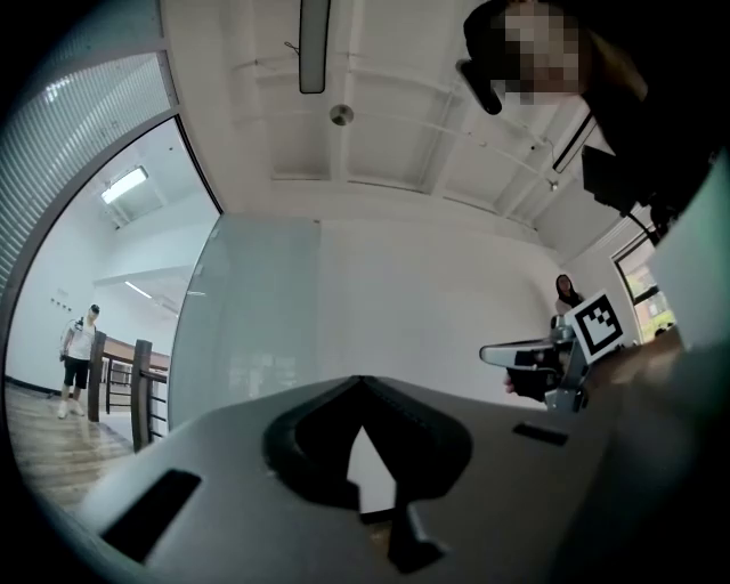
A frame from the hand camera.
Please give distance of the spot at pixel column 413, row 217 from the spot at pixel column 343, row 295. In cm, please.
172.3 centimeters
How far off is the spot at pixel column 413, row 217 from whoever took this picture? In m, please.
2.285 meters
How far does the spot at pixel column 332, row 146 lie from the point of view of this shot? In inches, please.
70.8 inches
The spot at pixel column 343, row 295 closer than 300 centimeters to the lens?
Yes
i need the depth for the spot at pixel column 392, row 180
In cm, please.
246.9 centimeters
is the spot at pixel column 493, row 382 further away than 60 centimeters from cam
Yes
